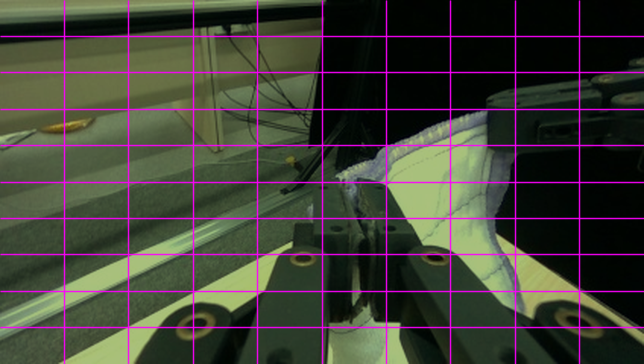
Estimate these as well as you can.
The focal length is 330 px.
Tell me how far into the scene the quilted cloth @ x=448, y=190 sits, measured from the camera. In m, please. 0.157 m
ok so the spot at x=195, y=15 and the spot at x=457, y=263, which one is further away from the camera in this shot The spot at x=195, y=15
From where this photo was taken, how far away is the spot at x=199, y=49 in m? 1.352 m
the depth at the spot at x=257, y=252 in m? 1.236 m
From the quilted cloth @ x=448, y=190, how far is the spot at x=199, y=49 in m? 1.432 m
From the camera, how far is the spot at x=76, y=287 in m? 1.024 m
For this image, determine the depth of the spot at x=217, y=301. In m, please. 0.406 m
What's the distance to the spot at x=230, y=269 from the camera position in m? 1.165 m
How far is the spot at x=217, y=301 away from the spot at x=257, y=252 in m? 0.846 m
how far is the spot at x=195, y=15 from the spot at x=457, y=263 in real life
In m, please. 0.965 m
